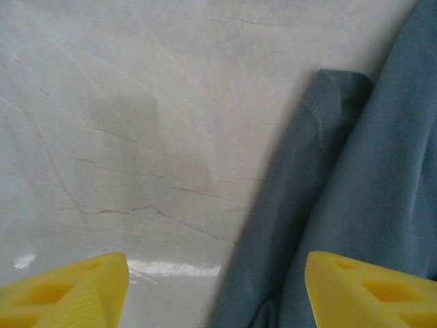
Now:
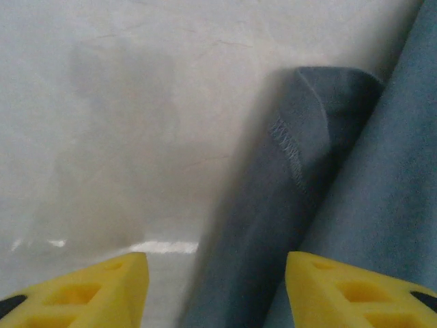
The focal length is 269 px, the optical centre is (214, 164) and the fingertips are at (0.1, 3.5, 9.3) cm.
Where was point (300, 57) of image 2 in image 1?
[322, 63]
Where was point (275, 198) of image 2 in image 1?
[306, 153]
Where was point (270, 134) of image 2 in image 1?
[306, 107]
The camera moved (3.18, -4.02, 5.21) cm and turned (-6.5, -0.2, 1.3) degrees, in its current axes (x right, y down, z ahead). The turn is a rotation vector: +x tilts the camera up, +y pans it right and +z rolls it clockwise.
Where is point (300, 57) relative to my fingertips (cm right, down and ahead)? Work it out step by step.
Match in image 1: (322, 63)
Lens distortion: small
With the camera's turn undone = (322, 63) rotated by (6.5, 0.2, -1.3) degrees = (326, 24)
Disparity in y = 24 - 57 = -33 px
Pixels from centre = 24 - 164 = -140 px
Depth = (focal length * move down - pixels from centre * move ahead) / disparity = (269 * (-4.02) - (-140) * 5.21) / (-33) = (-1081.38 - (-729.4)) / (-33) = -351.98 / (-33) = 10.7 cm
Right of the camera = (x - centre x) * depth / focal length = (300 - 214) * 10.7 / 269 = 3.4 cm
Down from the camera = (y - centre y) * depth / focal length = (57 - 164) * 10.7 / 269 = -4.3 cm
Offset = (right, down, depth) - fingertips = (3.4, -4.3, 10.7) - (0.1, 3.5, 9.3) = (3.3, -7.8, 1.4) cm
Between the fingers? no
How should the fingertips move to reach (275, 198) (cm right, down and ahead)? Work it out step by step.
Match in image 1: (306, 153)
Lens distortion: small
With the camera's turn undone = (306, 153) rotated by (6.5, 0.2, -1.3) degrees = (308, 120)
Disparity in y = 120 - 198 = -78 px
Pixels from centre = 120 - 164 = -44 px
Depth = (focal length * move down - pixels from centre * move ahead) / disparity = (269 * (-4.02) - (-44) * 5.21) / (-78) = (-1081.38 - (-229.24)) / (-78) = -852.14 / (-78) = 10.9 cm
Right of the camera = (x - centre x) * depth / focal length = (275 - 214) * 10.9 / 269 = 2.5 cm
Down from the camera = (y - centre y) * depth / focal length = (198 - 164) * 10.9 / 269 = 1.4 cm
Offset = (right, down, depth) - fingertips = (2.5, 1.4, 10.9) - (0.1, 3.5, 9.3) = (2.4, -2.1, 1.6) cm
Between the fingers? no
